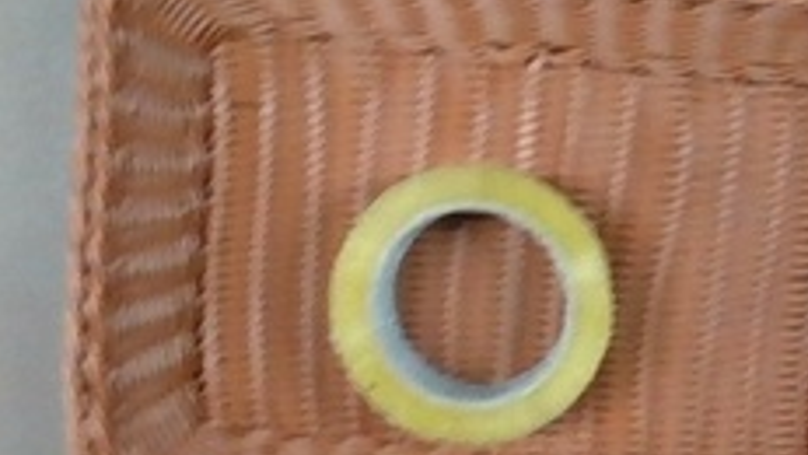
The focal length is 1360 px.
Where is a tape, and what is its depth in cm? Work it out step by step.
Location: (470, 306)
Edges: (330, 304), (610, 304)
Size in pixels = 610 − 330 = 280 px
True size ≈ 11.3 cm
Depth = focal length × true size / size in pixels = 1360 × 11.3 / 280 = 54.9 cm
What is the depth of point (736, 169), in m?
0.586
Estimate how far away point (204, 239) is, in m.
0.601
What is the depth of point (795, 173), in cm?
58.5
